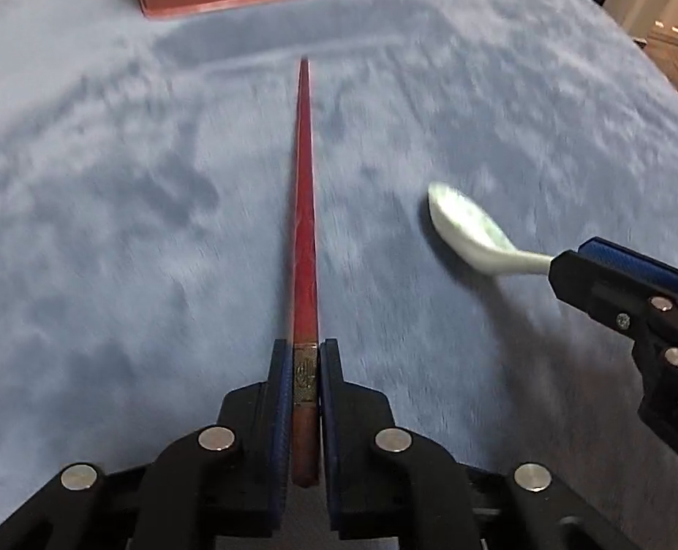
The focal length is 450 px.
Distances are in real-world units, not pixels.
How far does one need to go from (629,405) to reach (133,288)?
9.59 inches

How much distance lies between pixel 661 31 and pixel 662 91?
2993 millimetres

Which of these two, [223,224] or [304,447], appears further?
[223,224]

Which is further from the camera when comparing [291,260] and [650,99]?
[650,99]

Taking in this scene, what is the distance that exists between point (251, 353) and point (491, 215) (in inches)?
5.49

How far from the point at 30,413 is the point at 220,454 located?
4.97 inches

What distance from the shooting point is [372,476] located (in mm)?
77

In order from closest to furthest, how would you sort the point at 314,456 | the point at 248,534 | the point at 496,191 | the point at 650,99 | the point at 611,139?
the point at 248,534 < the point at 314,456 < the point at 496,191 < the point at 611,139 < the point at 650,99

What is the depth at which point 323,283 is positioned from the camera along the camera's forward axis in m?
0.20

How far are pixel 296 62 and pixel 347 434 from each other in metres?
0.23

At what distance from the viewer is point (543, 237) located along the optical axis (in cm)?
22.4

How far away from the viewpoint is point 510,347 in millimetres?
194

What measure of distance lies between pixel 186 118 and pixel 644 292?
8.87 inches

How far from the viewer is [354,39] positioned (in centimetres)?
27.4

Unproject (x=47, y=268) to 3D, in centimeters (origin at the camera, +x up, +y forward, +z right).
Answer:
(0.0, 17.1, -12.9)

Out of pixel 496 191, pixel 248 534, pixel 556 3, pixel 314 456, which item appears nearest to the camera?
pixel 248 534

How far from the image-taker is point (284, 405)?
0.10 meters

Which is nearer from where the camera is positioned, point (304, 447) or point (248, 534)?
point (248, 534)

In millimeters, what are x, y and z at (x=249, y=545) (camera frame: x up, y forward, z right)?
(-102, 144, -31)

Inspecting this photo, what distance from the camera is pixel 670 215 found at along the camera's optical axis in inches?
9.86

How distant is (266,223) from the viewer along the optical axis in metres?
0.20

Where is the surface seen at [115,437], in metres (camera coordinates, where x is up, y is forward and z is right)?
(-0.065, 0.151, -0.084)

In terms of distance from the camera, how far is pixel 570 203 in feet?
0.78
